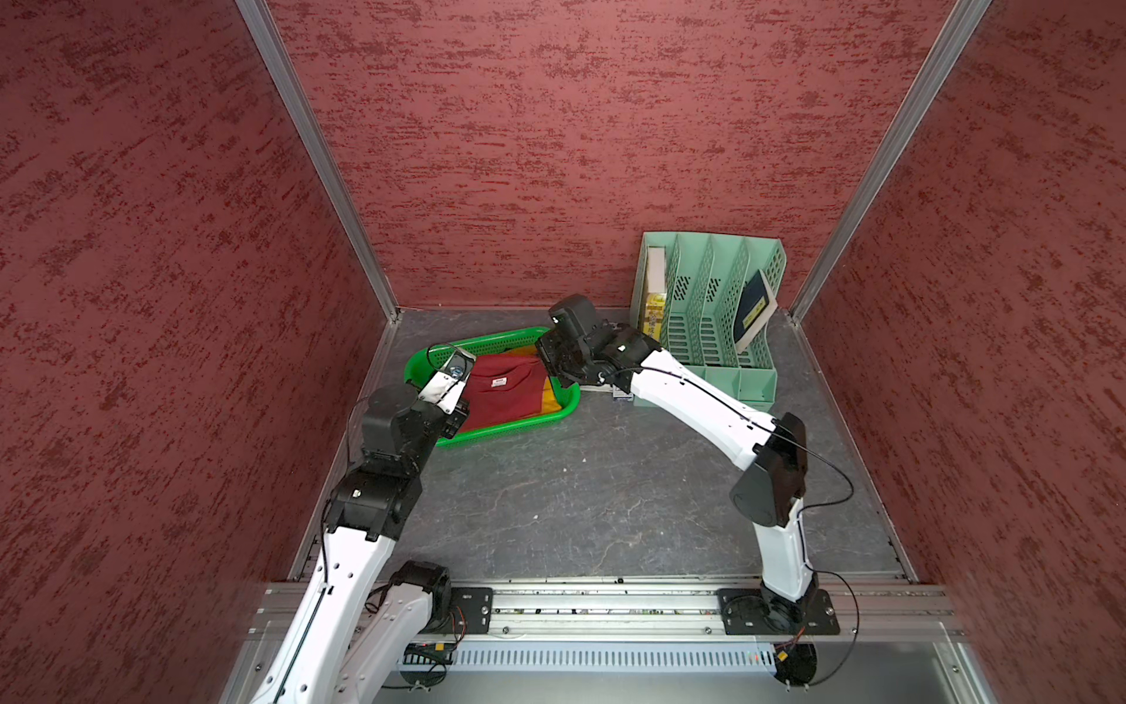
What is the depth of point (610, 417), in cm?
101.1
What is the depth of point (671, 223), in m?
1.04
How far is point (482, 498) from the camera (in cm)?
88.8
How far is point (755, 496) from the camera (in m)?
0.51
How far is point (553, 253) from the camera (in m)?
1.11
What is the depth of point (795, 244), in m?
1.10
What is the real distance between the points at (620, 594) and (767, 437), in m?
0.48
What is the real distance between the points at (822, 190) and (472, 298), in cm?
94.2
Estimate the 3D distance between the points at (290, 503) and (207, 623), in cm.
21.8
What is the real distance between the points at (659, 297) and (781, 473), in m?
0.48
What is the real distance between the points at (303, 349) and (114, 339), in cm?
36.8
